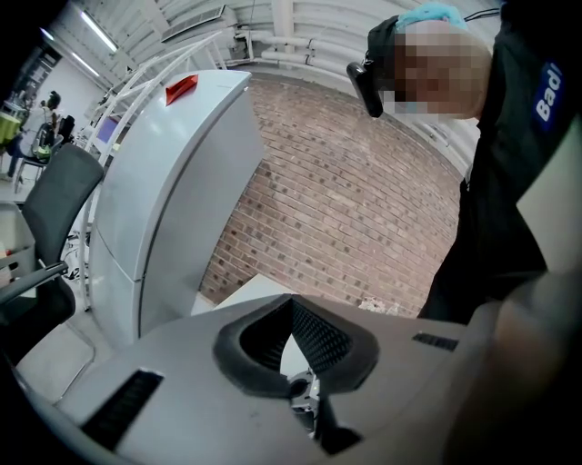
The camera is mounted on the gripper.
pixel (272, 206) depth	909 millimeters
spatial distance pixel (246, 170) to pixel (245, 203)	241 millimeters
the tall grey cabinet at (174, 183) z distance from camera	352 millimeters
